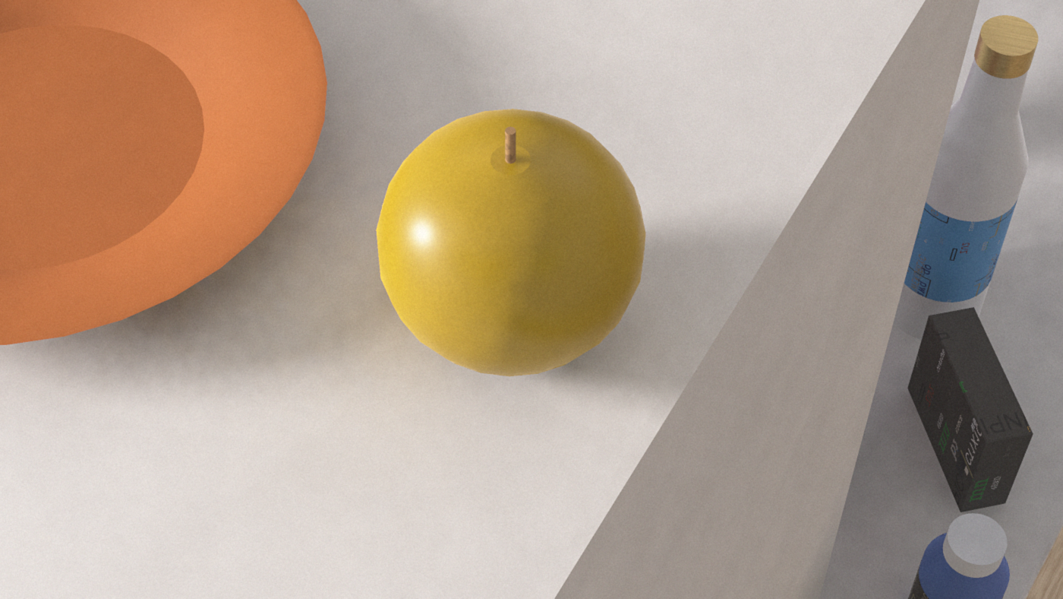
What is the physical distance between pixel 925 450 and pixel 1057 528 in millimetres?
86

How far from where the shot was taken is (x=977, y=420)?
1.01 metres

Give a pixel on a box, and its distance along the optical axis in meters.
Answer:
(969, 410), 1.016 meters

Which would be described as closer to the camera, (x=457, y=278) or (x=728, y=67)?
(x=457, y=278)

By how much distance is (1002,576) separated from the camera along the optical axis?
0.95m

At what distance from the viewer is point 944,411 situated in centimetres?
105.5

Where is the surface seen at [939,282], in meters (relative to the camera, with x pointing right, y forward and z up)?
(0.240, 1.088, 0.010)

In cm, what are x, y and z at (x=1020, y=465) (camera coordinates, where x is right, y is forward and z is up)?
(28.6, 107.9, -9.7)

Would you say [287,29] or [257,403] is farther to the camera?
[287,29]

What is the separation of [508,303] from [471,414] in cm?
4.7

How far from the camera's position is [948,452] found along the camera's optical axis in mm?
1060

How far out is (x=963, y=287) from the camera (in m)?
1.09

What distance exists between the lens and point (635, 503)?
47.7cm

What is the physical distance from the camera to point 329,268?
499 millimetres

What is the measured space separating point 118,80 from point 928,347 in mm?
638

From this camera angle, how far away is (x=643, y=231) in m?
0.46

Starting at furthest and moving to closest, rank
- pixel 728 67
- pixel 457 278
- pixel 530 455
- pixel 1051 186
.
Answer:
1. pixel 1051 186
2. pixel 728 67
3. pixel 530 455
4. pixel 457 278

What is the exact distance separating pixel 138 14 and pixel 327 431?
0.514ft
